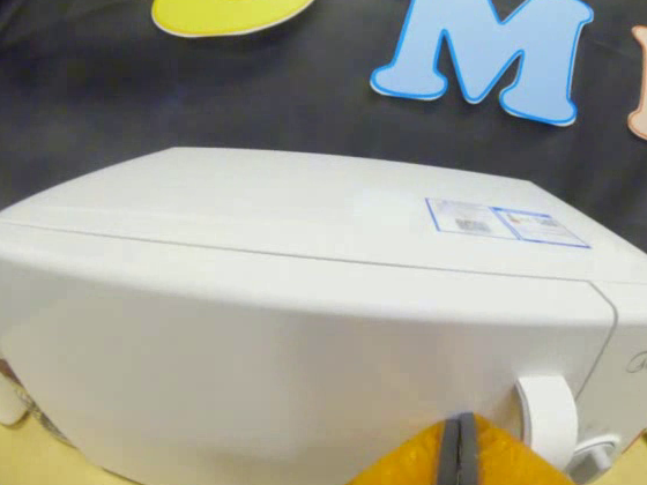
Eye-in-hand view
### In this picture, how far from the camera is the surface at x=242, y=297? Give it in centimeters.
12.1 cm.

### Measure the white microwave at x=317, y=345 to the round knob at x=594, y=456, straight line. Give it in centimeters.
17.0 cm.

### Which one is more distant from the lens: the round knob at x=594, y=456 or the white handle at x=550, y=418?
The round knob.

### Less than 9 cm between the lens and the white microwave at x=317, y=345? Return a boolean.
False

